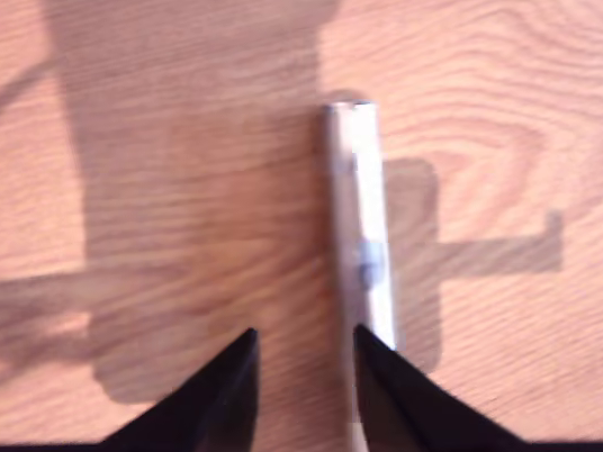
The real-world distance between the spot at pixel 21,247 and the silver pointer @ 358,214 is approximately 0.098 metres.
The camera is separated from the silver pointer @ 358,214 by 0.150 metres.
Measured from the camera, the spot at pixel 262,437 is 0.158 metres away.
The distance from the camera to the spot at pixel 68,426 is 0.152 metres.
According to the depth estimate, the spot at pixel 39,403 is 0.151 metres from the camera.
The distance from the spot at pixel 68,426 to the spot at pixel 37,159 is 0.080 metres.
